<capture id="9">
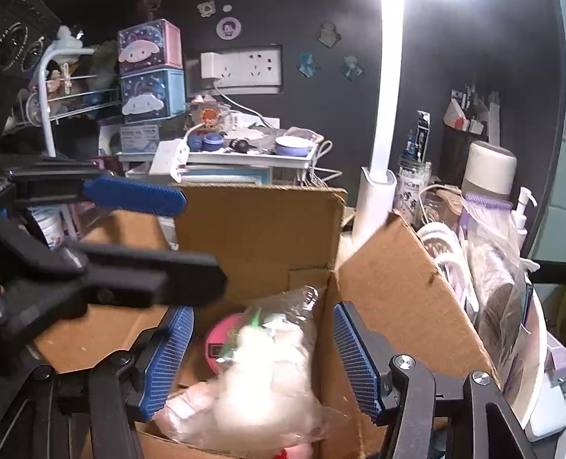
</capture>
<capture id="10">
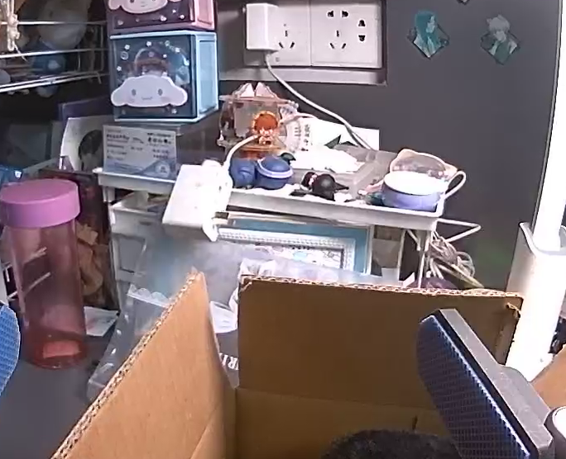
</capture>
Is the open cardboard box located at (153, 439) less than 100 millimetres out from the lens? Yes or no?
No
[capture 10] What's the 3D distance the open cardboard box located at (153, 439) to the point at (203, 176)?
276 millimetres
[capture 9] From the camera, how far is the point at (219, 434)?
125 millimetres
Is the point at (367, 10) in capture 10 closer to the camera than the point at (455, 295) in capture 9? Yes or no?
No
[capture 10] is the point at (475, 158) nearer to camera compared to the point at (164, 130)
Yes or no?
No
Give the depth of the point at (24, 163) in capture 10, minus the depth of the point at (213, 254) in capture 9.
444 millimetres
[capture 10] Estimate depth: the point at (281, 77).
587 millimetres
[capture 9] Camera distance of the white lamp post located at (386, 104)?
334 millimetres
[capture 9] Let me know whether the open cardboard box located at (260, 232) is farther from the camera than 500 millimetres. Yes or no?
No
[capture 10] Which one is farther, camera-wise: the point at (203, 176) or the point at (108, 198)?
The point at (108, 198)
